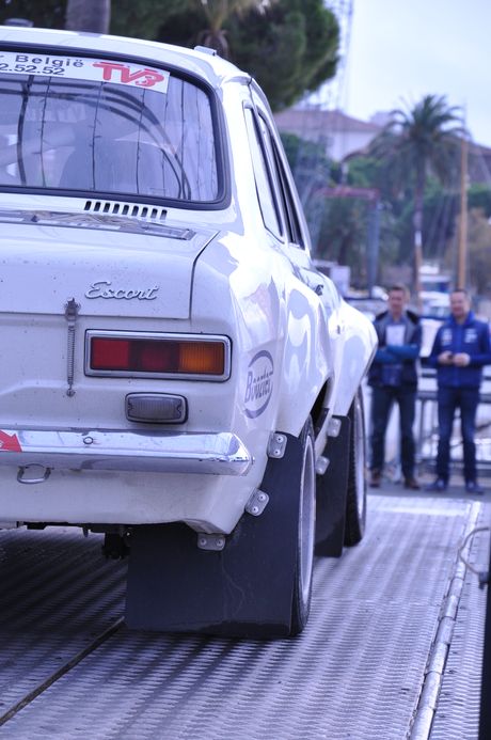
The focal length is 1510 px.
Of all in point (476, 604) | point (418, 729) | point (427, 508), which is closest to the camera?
point (418, 729)

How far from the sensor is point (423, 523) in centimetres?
859

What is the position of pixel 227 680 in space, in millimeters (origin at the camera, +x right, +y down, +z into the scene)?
(-55, 974, 4738)

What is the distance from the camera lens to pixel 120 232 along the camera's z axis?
14.9 feet

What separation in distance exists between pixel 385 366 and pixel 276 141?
25.9 feet

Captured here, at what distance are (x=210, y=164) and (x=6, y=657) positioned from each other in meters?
1.78

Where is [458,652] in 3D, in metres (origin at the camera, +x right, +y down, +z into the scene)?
(0.74, 0.98, 5.24)

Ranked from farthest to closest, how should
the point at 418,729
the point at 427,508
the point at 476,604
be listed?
the point at 427,508
the point at 476,604
the point at 418,729

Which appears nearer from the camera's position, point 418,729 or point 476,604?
point 418,729

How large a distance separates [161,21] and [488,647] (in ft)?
71.7

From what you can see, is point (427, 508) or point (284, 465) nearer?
point (284, 465)

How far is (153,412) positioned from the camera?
4258 millimetres

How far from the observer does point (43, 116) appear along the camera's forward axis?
5.20 meters

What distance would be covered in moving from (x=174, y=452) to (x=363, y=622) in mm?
1806

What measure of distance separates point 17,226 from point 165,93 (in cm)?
106

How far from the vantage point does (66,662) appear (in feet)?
15.9

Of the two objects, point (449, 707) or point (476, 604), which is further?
point (476, 604)

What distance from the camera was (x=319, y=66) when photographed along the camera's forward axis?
1303 inches

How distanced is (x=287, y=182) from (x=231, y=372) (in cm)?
249

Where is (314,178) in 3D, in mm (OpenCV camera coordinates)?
(2880, -7993, 63219)

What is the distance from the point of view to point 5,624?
17.8 feet

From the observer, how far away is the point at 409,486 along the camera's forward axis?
14812 mm

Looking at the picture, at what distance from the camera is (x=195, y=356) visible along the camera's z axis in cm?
427
